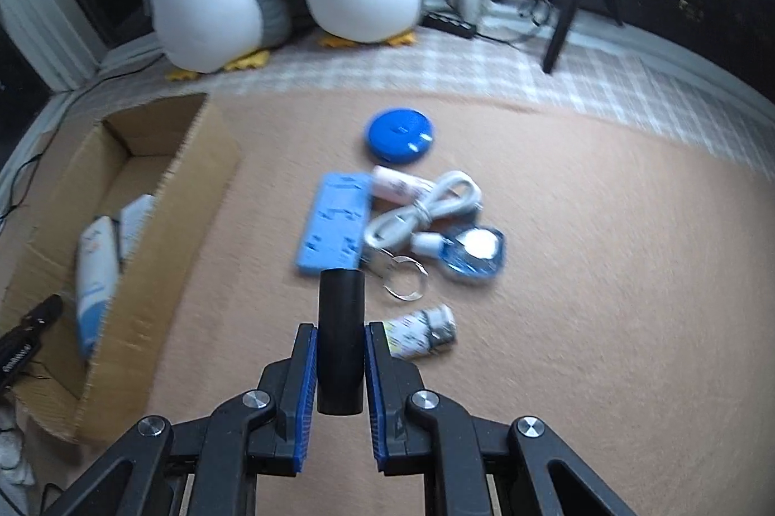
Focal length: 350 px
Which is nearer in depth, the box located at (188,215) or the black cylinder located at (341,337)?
The black cylinder
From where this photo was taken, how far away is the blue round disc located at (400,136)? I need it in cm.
24 cm
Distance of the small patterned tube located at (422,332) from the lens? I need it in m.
0.18 m
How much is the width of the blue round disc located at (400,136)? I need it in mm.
51 mm
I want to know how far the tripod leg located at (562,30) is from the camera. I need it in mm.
229 mm
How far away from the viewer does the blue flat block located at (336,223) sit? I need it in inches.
9 in
